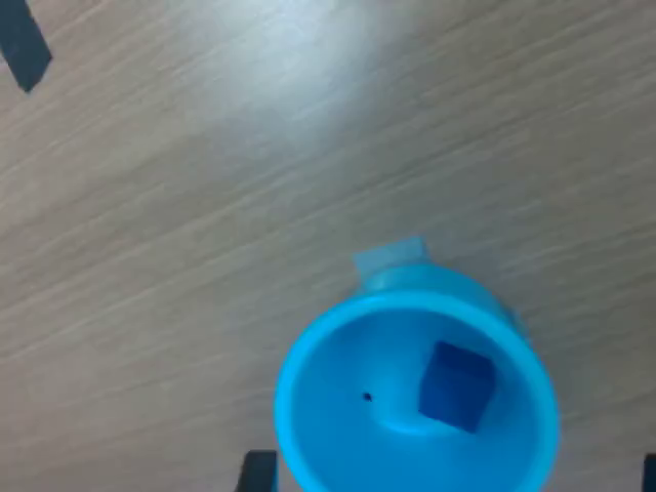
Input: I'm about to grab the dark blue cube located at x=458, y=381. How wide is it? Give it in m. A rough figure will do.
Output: 0.03
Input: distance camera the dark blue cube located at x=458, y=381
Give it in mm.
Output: 262
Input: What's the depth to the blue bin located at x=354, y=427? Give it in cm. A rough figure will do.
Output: 28
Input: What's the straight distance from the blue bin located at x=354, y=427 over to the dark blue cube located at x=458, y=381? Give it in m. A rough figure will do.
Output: 0.05
